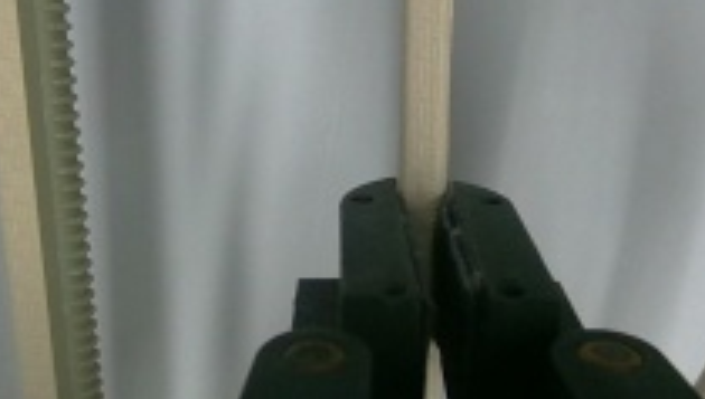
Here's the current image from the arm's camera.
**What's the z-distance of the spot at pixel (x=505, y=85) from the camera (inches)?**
6.0 inches

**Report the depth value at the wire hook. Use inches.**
I can't see the wire hook here.

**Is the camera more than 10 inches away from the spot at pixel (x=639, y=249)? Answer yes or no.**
No

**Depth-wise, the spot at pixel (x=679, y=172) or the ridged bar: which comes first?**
The ridged bar

